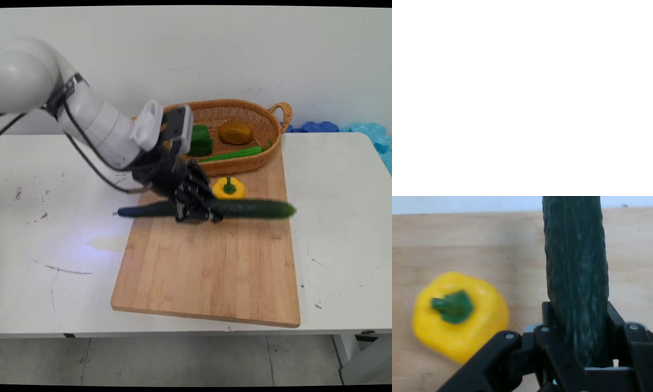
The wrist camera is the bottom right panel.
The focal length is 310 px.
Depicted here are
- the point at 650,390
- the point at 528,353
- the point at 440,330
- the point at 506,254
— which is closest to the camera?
the point at 650,390

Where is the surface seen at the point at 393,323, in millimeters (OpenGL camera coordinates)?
(-137, -31, -336)

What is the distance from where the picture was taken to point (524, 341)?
149 millimetres

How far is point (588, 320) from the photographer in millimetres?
157

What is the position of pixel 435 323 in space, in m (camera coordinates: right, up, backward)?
(-0.075, -0.026, -0.274)

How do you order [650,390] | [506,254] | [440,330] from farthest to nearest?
1. [506,254]
2. [440,330]
3. [650,390]

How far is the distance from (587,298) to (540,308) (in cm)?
16.9

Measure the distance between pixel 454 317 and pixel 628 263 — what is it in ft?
0.641

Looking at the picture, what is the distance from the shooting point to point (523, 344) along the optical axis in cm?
14.7

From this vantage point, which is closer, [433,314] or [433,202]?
[433,314]

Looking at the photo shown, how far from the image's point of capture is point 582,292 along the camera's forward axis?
159mm

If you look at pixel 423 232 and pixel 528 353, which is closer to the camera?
pixel 528 353

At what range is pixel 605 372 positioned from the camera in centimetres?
11.7

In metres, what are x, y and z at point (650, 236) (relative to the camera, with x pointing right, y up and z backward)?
(0.144, 0.064, -0.349)

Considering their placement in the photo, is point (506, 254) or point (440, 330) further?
point (506, 254)

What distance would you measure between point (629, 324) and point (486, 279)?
0.217m

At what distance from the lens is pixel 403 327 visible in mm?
333

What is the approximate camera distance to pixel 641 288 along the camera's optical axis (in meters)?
0.327

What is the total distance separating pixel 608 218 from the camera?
36.5 cm

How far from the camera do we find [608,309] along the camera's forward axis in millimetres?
170

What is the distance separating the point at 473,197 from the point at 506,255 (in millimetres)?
101

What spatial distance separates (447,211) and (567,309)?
0.283 meters

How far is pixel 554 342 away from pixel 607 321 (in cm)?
4.8
